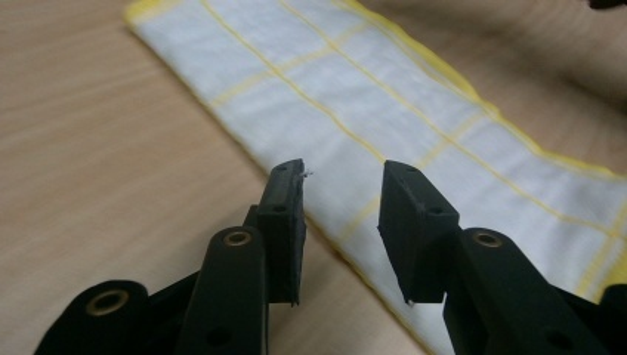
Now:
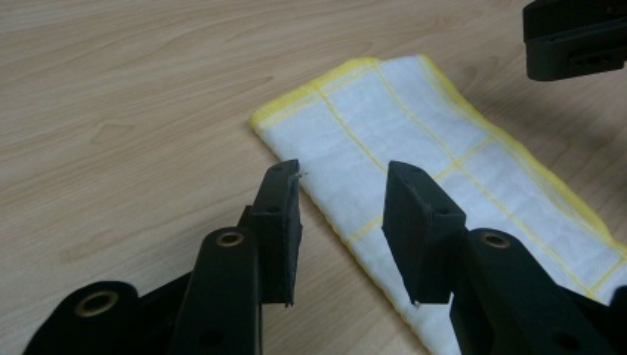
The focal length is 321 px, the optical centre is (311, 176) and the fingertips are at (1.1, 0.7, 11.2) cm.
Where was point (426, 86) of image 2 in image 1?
out of view
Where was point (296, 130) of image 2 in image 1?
[170, 23]
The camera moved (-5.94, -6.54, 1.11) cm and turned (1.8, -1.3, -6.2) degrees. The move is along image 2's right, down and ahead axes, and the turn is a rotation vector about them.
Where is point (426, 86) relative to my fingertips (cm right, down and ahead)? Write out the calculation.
Same point in image 1: out of view, so can't triangulate
Estimated depth ~ 21.7 cm
Right of the camera = (x - centre x) * depth / focal length = (426 - 311) * 21.7 / 321 = 7.8 cm
Down from the camera = (y - centre y) * depth / focal length = (86 - 176) * 21.7 / 321 = -6.1 cm
From the fingertips = (right, down, depth) - fingertips = (7.8, -6.1, 21.7) - (1.1, 0.7, 11.2) = (6.7, -6.8, 10.5) cm
Would the fingertips close on that exact spot? no
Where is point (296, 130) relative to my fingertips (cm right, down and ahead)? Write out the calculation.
Same point in image 1: (170, 23)
Lens distortion: small
Corrected for the turn = (170, 23) rotated by (-1.8, 1.3, 6.2) degrees = (197, 23)
Parallax in y = 23 - 130 = -107 px
Pixels from centre = 23 - 176 = -153 px
Depth = (focal length * move down - pixels from centre * move ahead) / parallax = (321 * (-6.54) - (-153) * 1.11) / (-107) = (-2099.34 - (-169.83)) / (-107) = -1929.51 / (-107) = 18.0 cm
Right of the camera = (x - centre x) * depth / focal length = (296 - 311) * 18.0 / 321 = -0.8 cm
Down from the camera = (y - centre y) * depth / focal length = (130 - 176) * 18.0 / 321 = -2.6 cm
From the fingertips = (right, down, depth) - fingertips = (-0.8, -2.6, 18.0) - (1.1, 0.7, 11.2) = (-1.9, -3.3, 6.8) cm
Would the fingertips close on that exact spot? no
